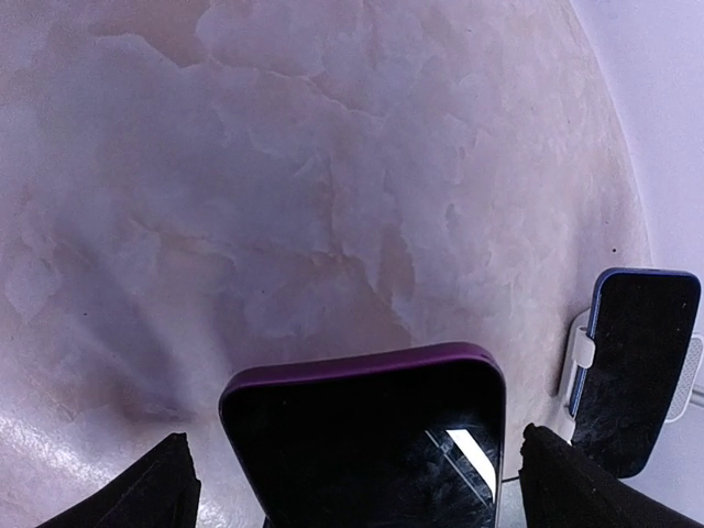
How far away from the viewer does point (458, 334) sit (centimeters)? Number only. 15.9
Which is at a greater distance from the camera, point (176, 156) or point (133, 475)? point (176, 156)
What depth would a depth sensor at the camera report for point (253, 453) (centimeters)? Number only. 8.9
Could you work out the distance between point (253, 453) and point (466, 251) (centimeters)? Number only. 10.9
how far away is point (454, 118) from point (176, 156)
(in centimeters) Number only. 9.9
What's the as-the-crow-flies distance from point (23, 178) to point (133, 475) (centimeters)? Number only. 7.5
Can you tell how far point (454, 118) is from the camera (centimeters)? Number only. 13.6
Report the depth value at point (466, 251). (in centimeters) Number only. 15.2
